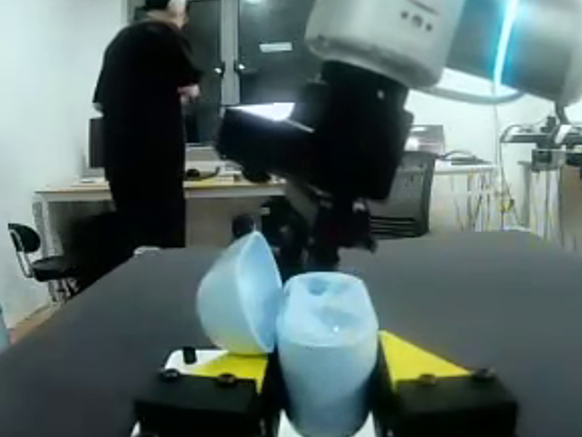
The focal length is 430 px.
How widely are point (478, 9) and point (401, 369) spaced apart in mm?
244

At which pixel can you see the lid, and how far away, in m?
[242, 295], 0.103 m

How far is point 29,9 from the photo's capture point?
194.2cm

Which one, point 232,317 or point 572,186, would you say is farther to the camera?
point 572,186

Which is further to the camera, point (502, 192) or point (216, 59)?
point (216, 59)

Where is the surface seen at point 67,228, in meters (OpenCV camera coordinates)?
(-1.382, 0.090, 2.365)

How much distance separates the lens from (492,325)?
0.344 meters

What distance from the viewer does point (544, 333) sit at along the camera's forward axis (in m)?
0.309

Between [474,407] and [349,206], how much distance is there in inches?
7.45

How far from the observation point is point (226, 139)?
0.253 m

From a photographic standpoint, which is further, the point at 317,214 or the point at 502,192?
the point at 502,192

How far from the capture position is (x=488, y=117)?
8.549 feet

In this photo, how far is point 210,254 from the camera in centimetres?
69.3

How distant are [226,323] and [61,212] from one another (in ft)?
8.521

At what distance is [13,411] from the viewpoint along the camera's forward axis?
236mm

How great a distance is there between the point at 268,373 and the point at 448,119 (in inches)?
111.57

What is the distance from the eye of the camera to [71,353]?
338 millimetres

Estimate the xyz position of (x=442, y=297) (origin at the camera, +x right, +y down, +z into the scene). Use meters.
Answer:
(0.160, 0.087, 0.430)
